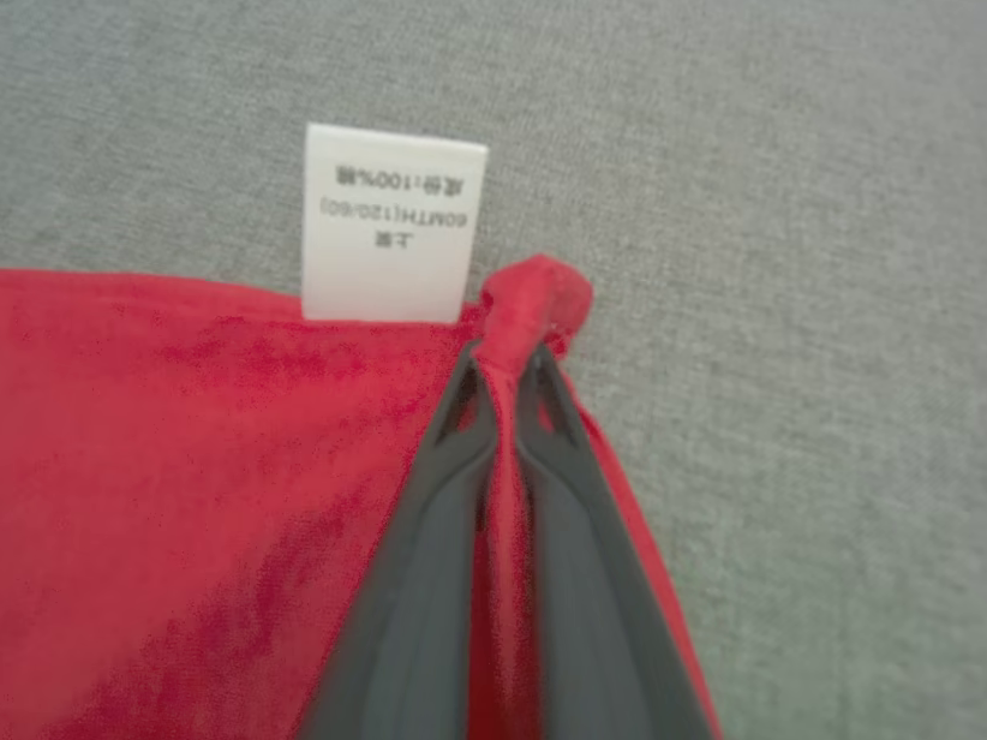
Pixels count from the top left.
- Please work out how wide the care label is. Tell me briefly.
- 0.025 meters wide.
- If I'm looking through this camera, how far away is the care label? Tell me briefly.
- Roughly 0.086 meters.
